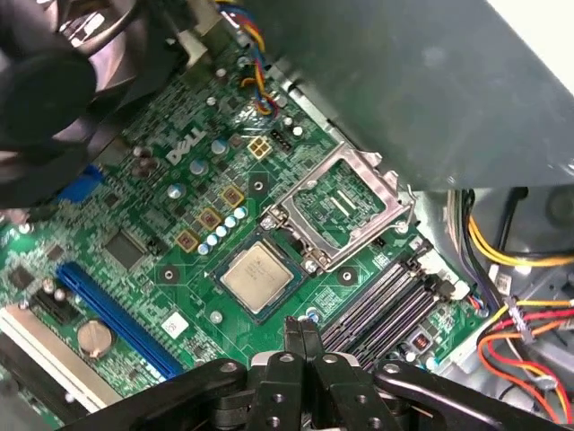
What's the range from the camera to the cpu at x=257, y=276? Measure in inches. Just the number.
8.1
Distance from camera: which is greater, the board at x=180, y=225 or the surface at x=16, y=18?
board at x=180, y=225
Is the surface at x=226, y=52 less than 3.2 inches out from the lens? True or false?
false
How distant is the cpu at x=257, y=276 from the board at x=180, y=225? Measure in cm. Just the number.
5.5
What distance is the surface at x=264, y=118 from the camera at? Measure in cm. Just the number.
20.7
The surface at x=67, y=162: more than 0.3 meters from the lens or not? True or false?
false
